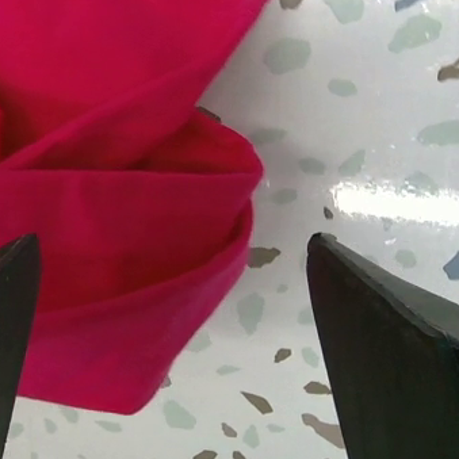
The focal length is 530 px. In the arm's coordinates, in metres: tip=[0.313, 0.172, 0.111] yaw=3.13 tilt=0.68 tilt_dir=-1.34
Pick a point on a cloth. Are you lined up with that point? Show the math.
Cloth: pixel (33, 122)
Where the gripper would land, going straight down: (198, 207)
Offset right in the image ≈ -0.079 m
Offset up in the image ≈ 0.027 m
Image right, in the arm's axes = (cos(yaw), sin(yaw)) = (cos(3.13), sin(3.13)) = (-1.000, 0.012)
Image up, in the arm's axes = (-sin(yaw), cos(yaw)) = (-0.012, -1.000)
Move = offset right · image right + offset up · image up = -0.079 · (-1.000, 0.012) + 0.027 · (-0.012, -1.000) = (0.079, -0.028) m
Goal = tip + move = (0.313, 0.172) + (0.079, -0.028) = (0.392, 0.144) m
Distance to move = √(0.079² + (-0.028)²) = 0.084 m
Lined up (within 0.02 m)? 0.084 ≥ 0.02, so no
